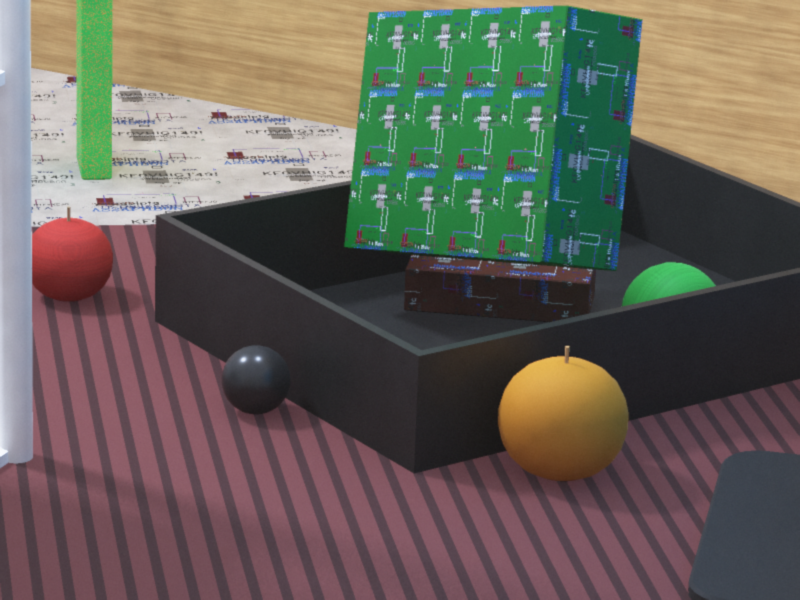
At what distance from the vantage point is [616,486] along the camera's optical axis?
71.14 inches

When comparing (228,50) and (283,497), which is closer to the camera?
(283,497)

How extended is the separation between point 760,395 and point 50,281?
48.1cm

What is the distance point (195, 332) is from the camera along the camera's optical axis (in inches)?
78.74

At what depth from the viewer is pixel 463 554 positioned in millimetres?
1708

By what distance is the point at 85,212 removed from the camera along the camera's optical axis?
4.881 m

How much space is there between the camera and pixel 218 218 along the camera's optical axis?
2039 mm

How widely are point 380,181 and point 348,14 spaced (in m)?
3.316

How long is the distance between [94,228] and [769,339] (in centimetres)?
46.2

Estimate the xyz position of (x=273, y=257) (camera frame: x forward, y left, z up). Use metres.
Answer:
(2.076, 0.086, 0.029)

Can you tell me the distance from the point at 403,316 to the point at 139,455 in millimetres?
295

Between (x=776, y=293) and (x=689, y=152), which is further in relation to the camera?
(x=689, y=152)

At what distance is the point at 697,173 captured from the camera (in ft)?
7.108

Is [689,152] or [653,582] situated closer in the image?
[653,582]

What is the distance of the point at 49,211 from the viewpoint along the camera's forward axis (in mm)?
4880

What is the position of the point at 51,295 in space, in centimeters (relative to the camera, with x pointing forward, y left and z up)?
(205.8, 23.5, 0.3)

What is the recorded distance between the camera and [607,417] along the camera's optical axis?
5.838ft

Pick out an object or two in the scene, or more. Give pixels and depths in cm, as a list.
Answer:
- ball (255, 379): 186.8 cm
